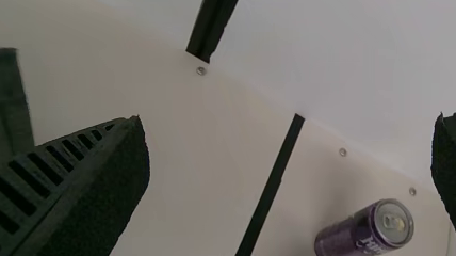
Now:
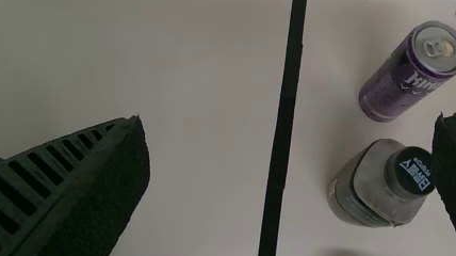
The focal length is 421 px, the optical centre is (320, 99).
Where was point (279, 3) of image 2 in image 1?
[272, 140]
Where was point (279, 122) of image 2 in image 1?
[243, 242]
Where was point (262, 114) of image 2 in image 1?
[231, 231]
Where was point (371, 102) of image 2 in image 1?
[325, 248]
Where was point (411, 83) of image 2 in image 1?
[365, 244]
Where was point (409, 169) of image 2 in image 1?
out of view
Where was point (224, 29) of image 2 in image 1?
[222, 148]
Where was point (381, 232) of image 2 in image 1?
out of view
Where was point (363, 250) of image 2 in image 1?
out of view
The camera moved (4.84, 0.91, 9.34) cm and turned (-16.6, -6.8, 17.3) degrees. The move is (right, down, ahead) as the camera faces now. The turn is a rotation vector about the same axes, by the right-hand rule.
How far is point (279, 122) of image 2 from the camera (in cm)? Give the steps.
Match in image 1: (243, 242)
Lens distortion: small
Without the rotation = (243, 242) rotated by (16.6, 6.8, -17.3) degrees = (321, 124)
Parallax in x = 321 - 279 = 42 px
Pixels from centre = 321 - 320 = 1 px
Depth = (focal length · move right - pixels from centre · move ahead) / parallax = (421 · 4.84 - 1 · 9.34) / 42 = (2037.64 - 9.34) / 42 = 2028.3 / 42 = 48.3 cm
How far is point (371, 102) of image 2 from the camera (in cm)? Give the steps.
Match in image 1: (325, 248)
Lens distortion: small
Without the rotation = (325, 248) rotated by (16.6, 6.8, -17.3) degrees = (398, 108)
Parallax in x = 398 - 371 = 27 px
Pixels from centre = 398 - 320 = 78 px
Depth = (focal length · move right - pixels from centre · move ahead) / parallax = (421 · 4.84 - 78 · 9.34) / 27 = (2037.64 - 728.52) / 27 = 1309.12 / 27 = 48.5 cm
